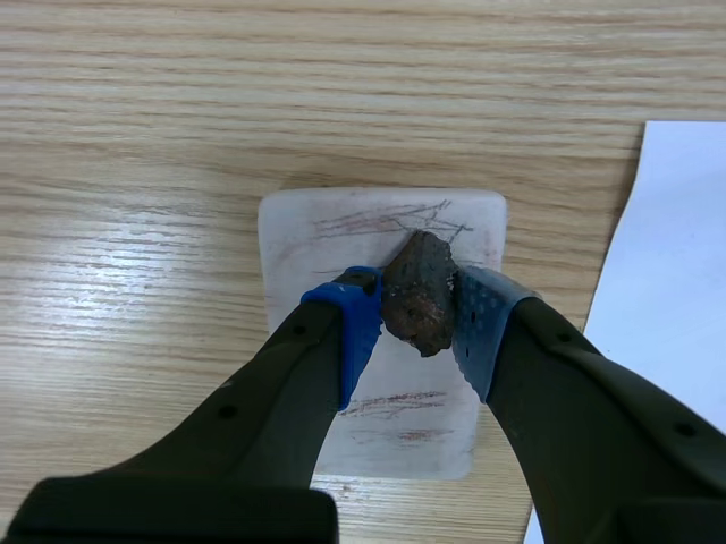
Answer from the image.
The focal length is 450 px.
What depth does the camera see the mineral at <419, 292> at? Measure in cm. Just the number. 12.4
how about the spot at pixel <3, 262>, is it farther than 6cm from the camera yes
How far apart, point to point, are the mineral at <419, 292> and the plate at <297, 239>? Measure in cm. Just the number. 3.6
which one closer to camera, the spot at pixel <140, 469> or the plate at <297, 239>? spot at pixel <140, 469>
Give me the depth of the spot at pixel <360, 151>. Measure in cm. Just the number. 11.4
